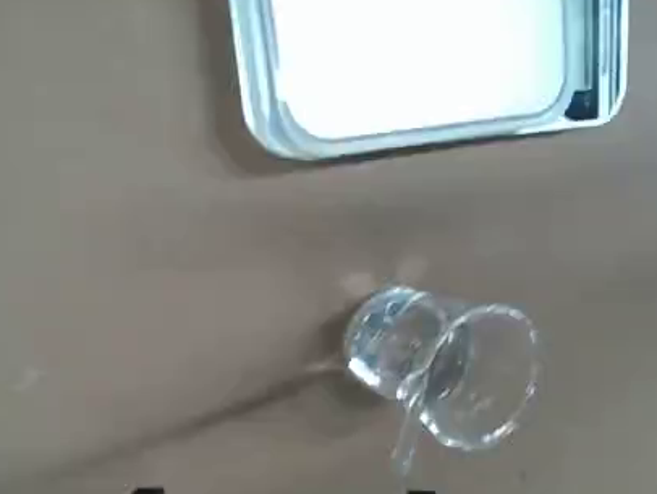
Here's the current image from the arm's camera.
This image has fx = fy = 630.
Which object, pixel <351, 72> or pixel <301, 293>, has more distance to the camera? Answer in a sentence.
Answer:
Comparing pixel <351, 72> with pixel <301, 293>, the object at greater depth is pixel <301, 293>.
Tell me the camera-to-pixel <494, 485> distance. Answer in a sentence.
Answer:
From the viewpoint of this photo, pixel <494, 485> is 13.5 in away.
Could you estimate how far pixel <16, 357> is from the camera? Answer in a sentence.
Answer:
Pixel <16, 357> is at a depth of 9.3 in.
